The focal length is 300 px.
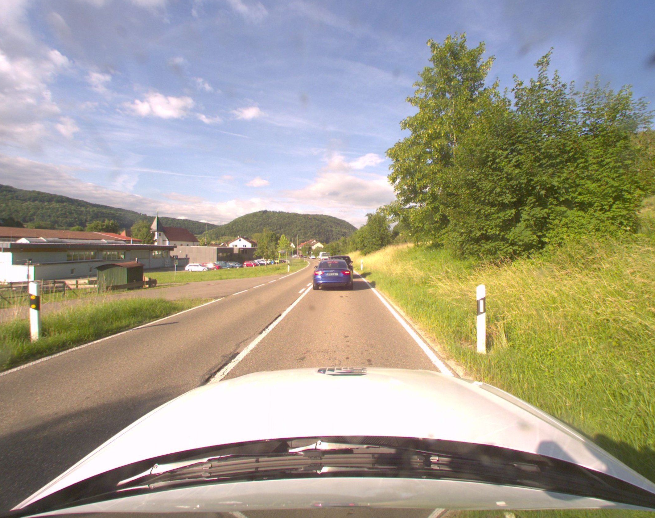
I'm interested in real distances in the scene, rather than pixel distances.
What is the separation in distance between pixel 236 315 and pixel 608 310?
7.34m

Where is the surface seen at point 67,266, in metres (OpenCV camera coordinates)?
(-36.55, 1.00, 43.70)

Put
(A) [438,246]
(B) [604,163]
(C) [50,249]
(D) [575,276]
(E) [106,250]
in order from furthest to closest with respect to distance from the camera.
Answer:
(E) [106,250] > (C) [50,249] > (A) [438,246] > (B) [604,163] > (D) [575,276]

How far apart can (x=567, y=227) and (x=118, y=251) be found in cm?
6441

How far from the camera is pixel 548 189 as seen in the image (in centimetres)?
1078

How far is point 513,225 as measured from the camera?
11.6 meters

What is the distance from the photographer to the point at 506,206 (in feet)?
41.9

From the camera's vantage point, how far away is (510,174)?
10070 millimetres

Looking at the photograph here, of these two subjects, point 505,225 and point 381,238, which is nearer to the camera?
point 505,225

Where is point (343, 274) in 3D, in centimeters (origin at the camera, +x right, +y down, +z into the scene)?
(74, 65, 1283)

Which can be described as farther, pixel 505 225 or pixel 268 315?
pixel 505 225

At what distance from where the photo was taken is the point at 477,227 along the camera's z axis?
41.9 feet

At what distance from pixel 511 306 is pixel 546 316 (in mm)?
741

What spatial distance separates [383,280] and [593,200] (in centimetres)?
924

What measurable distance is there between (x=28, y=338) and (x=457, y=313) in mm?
8123

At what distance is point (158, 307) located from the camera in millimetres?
8366

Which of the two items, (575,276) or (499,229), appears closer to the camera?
(575,276)

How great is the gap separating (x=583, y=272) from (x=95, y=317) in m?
10.8

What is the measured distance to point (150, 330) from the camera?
6.36 meters

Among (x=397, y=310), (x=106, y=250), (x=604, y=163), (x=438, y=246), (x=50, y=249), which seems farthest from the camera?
(x=106, y=250)

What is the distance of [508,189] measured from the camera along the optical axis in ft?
36.1

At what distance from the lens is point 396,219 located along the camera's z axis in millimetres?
20773

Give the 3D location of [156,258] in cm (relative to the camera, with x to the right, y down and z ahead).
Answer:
(-3634, -10, 6532)
